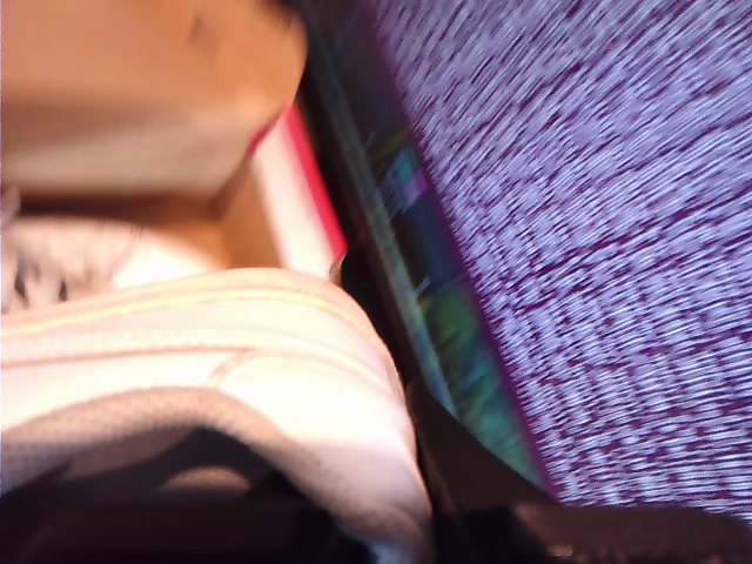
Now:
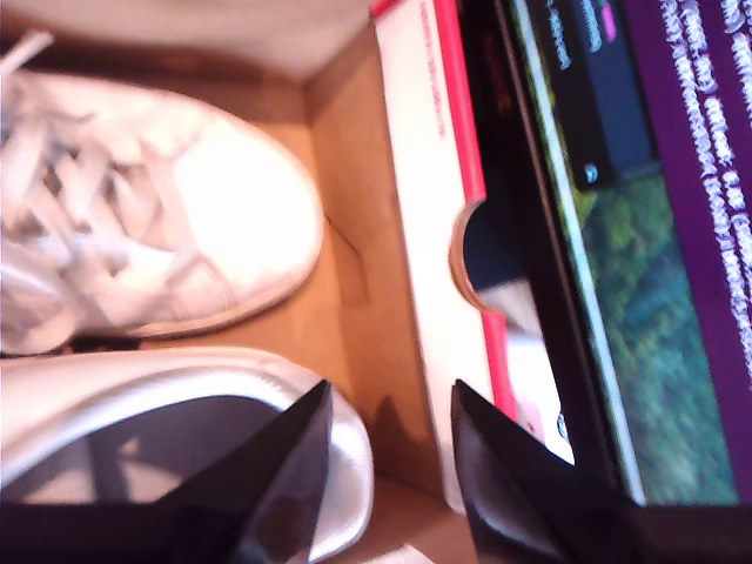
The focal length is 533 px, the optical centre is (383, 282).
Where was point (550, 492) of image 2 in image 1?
on the gripper
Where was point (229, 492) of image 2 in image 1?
on the gripper
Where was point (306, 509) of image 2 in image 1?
on the gripper
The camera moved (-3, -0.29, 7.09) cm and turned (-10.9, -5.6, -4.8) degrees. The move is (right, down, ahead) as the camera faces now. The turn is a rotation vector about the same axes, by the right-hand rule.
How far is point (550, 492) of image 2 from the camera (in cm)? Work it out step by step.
Match in image 1: it moves with the camera, so can't triangulate
Estimated depth ≈ 8.1 cm
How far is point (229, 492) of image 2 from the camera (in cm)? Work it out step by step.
Match in image 1: it moves with the camera, so can't triangulate
Estimated depth ≈ 8.1 cm
